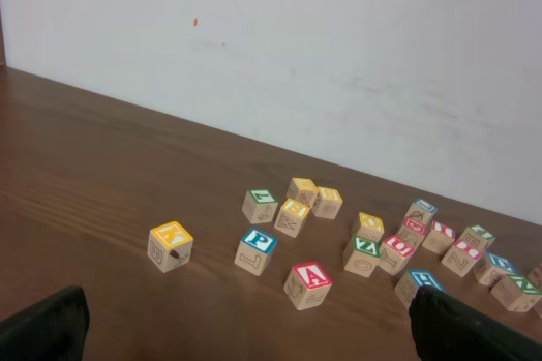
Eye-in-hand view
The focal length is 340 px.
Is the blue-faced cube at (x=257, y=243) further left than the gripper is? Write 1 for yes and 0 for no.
0

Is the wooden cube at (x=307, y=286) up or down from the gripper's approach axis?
down

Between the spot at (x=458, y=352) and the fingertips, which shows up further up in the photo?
the fingertips

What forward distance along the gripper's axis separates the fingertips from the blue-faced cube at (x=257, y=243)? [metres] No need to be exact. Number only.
0.20

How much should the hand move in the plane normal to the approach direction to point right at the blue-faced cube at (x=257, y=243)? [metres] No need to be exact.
0.01 to the right; 0.12 down

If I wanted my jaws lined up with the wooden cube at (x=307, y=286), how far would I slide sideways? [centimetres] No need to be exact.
5 to the right

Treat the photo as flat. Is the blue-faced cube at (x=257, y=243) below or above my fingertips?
above

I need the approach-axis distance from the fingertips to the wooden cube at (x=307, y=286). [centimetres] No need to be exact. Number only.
16

